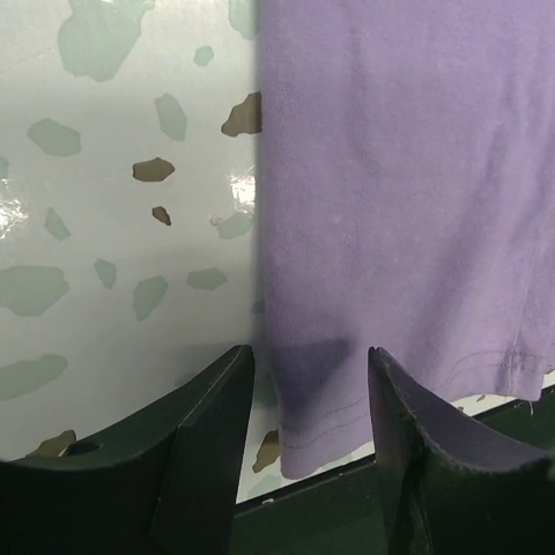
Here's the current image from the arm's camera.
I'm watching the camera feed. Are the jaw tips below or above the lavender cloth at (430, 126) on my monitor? Below
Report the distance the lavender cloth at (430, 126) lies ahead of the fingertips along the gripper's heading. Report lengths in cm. 5.8 cm
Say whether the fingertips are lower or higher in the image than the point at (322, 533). Higher
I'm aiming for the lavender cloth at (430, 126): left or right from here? Right
